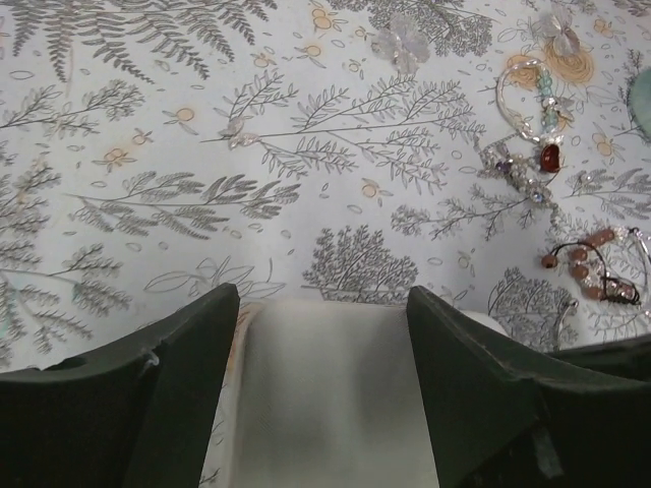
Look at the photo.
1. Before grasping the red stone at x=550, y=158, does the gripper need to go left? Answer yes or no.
No.
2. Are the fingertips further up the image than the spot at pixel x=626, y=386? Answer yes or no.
Yes.
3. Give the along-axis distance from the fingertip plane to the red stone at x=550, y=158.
117 millimetres.
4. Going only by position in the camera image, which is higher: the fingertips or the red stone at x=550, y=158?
The red stone at x=550, y=158.
